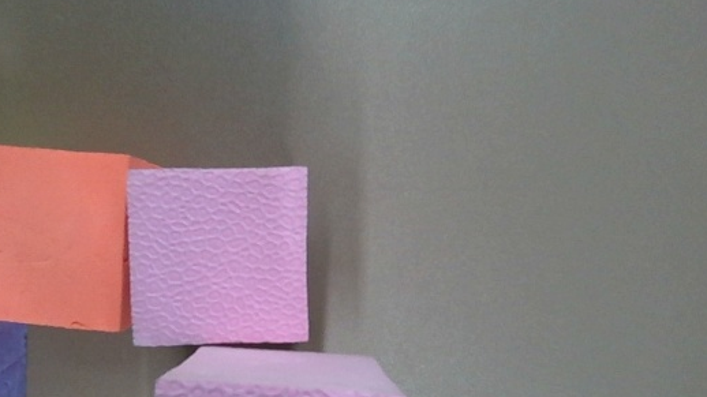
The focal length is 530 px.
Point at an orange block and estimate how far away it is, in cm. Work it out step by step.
Position in the image: (38, 213)
Edge pixels: (39, 323), (55, 151)
Size in the image = √((55 - 39)² + (323 - 151)²) = 173 px
Actual size ≈ 5.8 cm
Distance from the camera = focal length × actual size / size in the image = 530 × 5.8 / 173 = 17.8 cm
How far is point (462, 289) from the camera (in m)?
0.239
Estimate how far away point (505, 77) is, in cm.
23.3
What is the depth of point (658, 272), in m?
0.241
